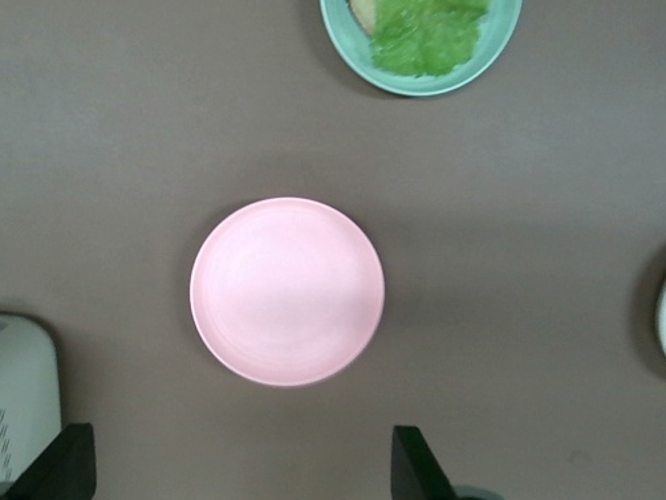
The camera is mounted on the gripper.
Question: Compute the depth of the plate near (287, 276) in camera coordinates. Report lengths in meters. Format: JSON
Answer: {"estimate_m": 0.55}

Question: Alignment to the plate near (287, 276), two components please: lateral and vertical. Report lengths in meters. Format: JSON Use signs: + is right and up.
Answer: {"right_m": 0.02, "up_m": 0.01}

